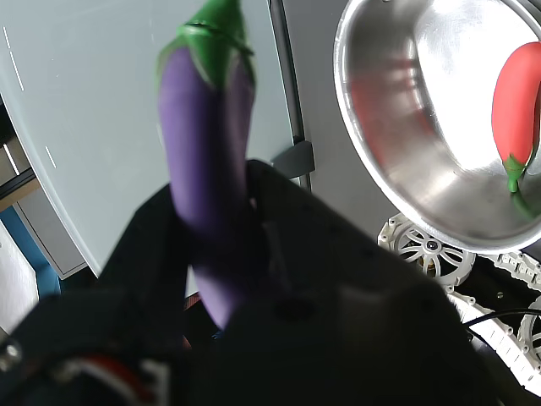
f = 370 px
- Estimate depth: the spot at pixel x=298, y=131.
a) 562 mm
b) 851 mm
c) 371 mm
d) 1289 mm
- a
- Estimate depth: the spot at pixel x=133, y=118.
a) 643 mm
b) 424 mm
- b
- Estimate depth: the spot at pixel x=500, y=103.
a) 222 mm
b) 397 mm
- a
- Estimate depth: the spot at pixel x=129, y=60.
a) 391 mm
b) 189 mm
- a
